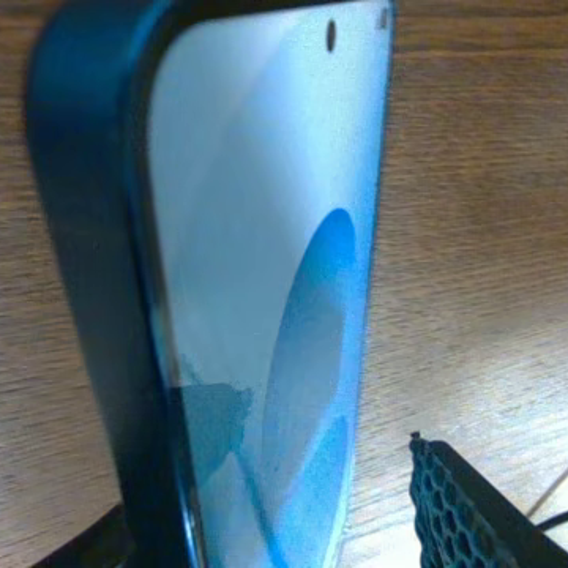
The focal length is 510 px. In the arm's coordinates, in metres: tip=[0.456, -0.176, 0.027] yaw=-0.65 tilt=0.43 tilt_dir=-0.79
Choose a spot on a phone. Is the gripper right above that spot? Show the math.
Phone: pixel (205, 103)
Where the gripper would land: (288, 399)
Gap right in the image ≈ -0.011 m
Gap up in the image ≈ 0.062 m
Image right, in the arm's axes = (cos(yaw), sin(yaw)) = (cos(-0.65), sin(-0.65)) = (0.796, -0.605)
Image up, in the arm's axes = (-sin(yaw), cos(yaw)) = (0.605, 0.796)
Move = gap right · image right + gap up · image up = -0.011 · (0.796, -0.605) + 0.062 · (0.605, 0.796) = (0.029, 0.056) m
New position = tip + move = (0.456, -0.176) + (0.029, 0.056) = (0.485, -0.120) m
Distance to move = √(0.029² + 0.056²) = 0.063 m
Lined up (within 0.02 m)? 0.063 ≥ 0.02, so no
